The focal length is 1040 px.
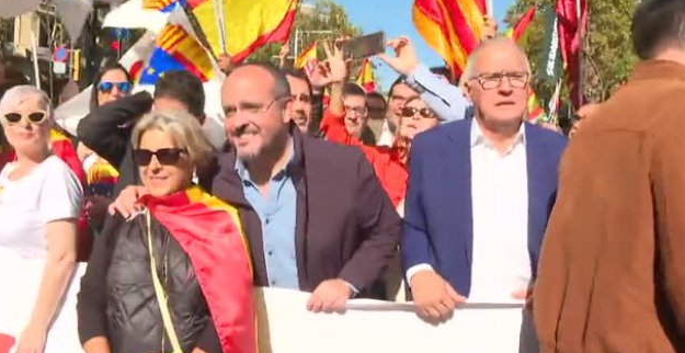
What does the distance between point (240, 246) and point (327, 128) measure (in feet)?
8.73

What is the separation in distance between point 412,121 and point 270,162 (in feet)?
4.16

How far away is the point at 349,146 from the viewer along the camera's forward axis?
391cm

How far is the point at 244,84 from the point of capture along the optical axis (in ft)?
12.1

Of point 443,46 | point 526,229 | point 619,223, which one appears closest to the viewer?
point 619,223

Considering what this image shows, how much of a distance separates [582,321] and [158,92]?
8.27ft

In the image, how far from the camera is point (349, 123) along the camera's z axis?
642 cm

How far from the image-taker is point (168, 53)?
743cm

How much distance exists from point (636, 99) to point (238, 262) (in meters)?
1.47

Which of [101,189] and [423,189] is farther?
[101,189]

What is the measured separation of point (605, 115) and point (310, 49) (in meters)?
10.7

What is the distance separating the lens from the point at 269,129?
368cm

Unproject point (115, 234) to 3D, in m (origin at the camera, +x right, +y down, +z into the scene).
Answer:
(-0.76, 0.19, 3.45)

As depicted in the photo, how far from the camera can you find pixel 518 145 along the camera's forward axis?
11.8 feet

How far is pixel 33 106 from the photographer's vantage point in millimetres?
4026

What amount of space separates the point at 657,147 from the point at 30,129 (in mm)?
2481

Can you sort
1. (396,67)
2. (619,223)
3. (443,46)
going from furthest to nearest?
(443,46) > (396,67) > (619,223)

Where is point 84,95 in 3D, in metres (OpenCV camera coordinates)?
(-1.80, -0.56, 7.25)

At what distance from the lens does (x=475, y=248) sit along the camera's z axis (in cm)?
356

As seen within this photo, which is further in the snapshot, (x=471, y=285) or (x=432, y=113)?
(x=432, y=113)

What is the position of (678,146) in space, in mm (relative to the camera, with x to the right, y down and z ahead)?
(772, -69, 2384)

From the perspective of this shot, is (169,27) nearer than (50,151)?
No

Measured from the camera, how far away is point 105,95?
18.9 ft
